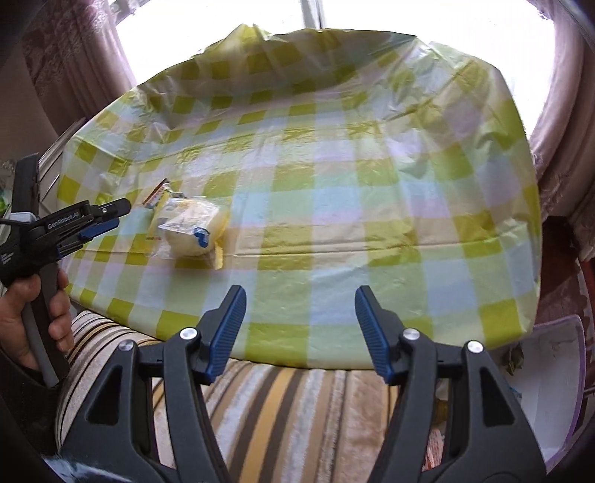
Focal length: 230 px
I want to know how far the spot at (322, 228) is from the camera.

25.1 cm

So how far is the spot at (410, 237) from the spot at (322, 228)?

9.8 cm

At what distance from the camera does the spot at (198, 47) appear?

43.9 cm

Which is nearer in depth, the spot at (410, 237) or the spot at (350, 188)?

the spot at (410, 237)

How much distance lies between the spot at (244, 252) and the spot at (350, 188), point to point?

14.9 cm

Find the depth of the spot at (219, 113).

50.5 cm

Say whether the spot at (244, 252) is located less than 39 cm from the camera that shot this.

yes

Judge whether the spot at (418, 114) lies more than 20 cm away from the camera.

yes

